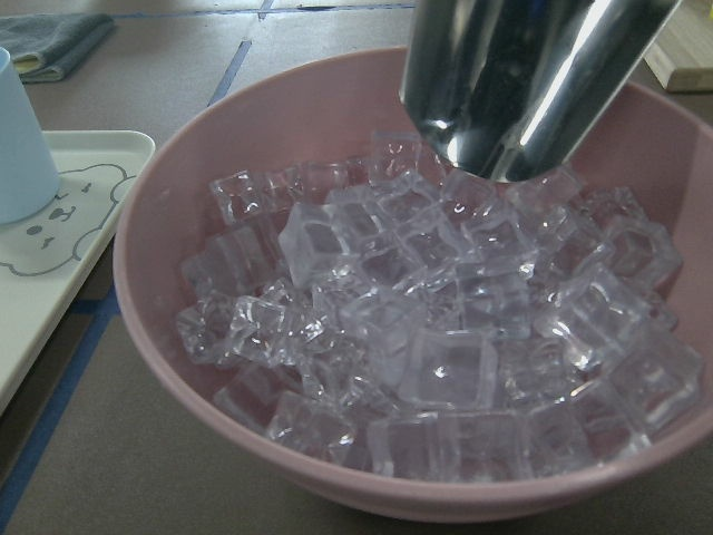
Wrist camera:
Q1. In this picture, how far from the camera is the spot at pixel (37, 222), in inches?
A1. 12.7

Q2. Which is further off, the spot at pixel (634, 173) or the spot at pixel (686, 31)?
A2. spot at pixel (686, 31)

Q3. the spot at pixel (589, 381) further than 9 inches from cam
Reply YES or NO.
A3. NO

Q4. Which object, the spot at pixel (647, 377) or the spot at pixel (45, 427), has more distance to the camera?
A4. spot at pixel (45, 427)

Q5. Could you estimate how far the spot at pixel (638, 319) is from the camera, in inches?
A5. 6.1

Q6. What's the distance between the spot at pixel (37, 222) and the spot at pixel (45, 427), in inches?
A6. 6.0

